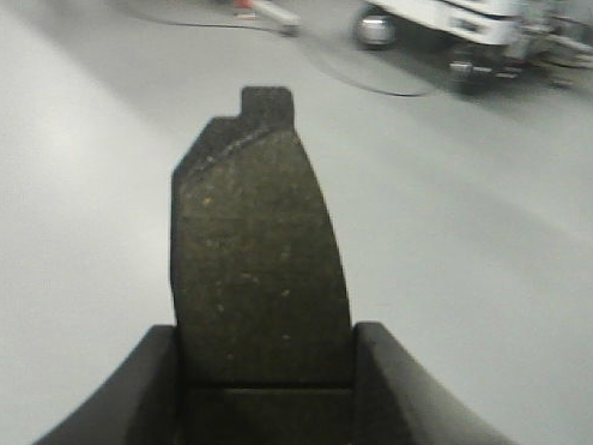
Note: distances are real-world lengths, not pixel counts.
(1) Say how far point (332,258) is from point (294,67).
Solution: The Euclidean distance from point (332,258) to point (294,67) measures 249.7 centimeters.
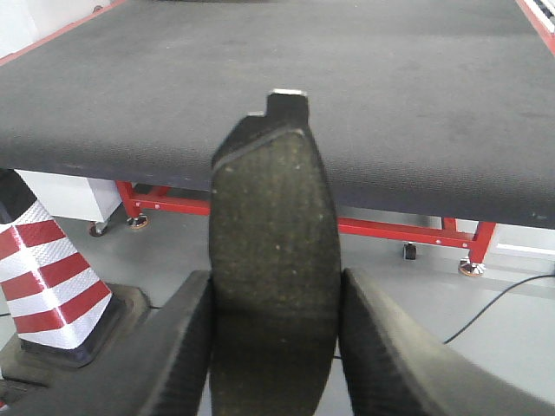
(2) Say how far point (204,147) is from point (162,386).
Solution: The Euclidean distance from point (204,147) to point (162,386) measures 61.8 centimeters.
